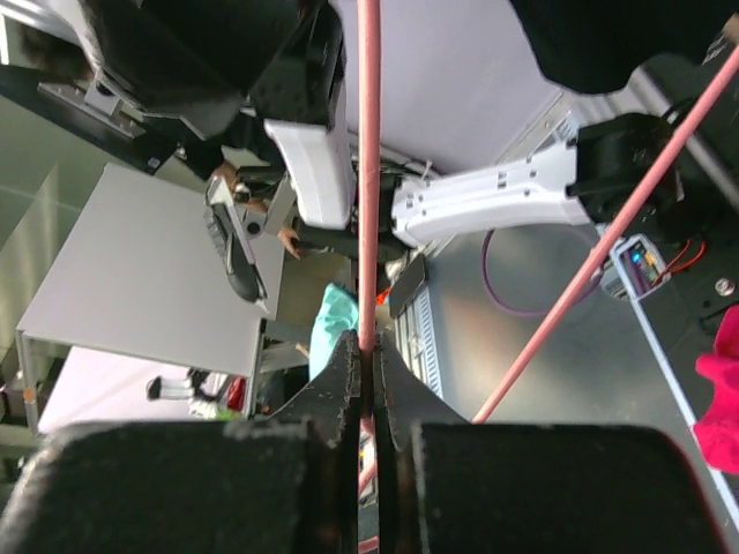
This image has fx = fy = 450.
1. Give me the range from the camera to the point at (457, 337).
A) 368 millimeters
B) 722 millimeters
B
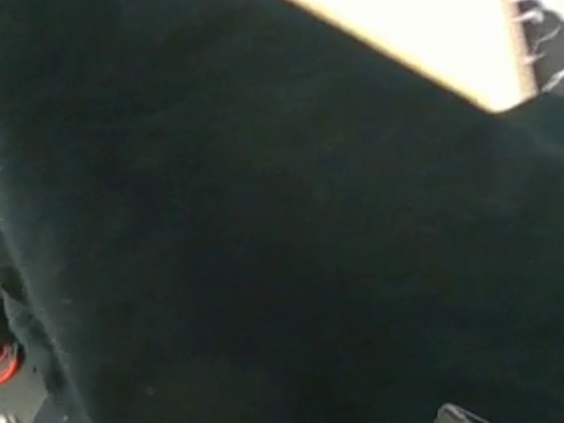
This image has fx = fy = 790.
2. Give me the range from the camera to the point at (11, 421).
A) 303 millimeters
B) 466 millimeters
B
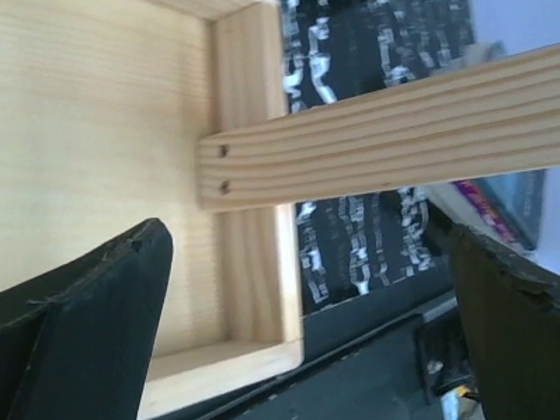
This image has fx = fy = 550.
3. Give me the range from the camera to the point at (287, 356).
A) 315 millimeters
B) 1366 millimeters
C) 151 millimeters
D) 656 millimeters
A
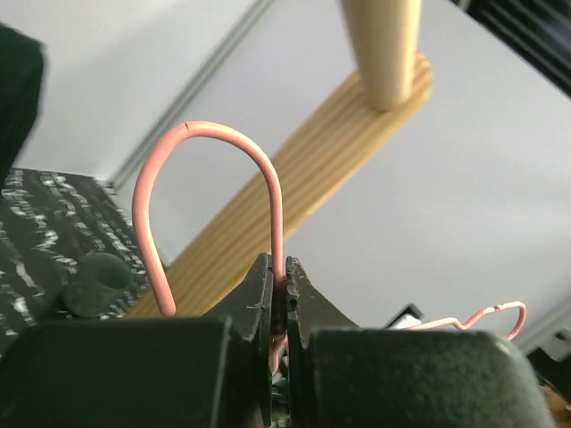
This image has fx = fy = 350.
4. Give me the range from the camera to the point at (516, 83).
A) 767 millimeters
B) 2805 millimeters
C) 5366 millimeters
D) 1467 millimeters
A
